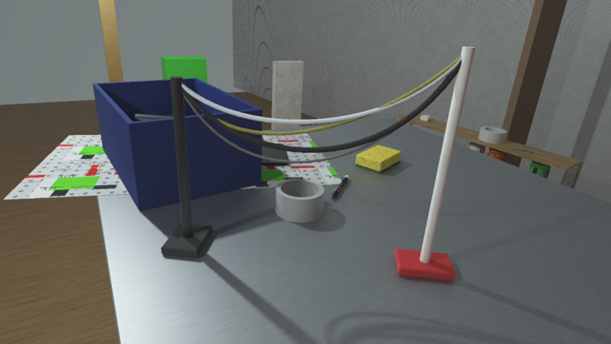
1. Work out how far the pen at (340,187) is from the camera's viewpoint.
The distance from the camera to the pen at (340,187) comes out to 0.865 m.
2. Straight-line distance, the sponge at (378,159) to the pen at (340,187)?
A string stretched from the sponge at (378,159) to the pen at (340,187) would measure 0.163 m.
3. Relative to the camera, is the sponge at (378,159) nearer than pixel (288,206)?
No.
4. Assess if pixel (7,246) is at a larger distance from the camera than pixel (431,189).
Yes.
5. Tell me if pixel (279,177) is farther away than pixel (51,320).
No.
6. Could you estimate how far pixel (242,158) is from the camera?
Along the camera's viewing axis, pixel (242,158) is 0.826 m out.
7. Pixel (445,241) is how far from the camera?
The estimated depth of pixel (445,241) from the camera is 0.702 m.
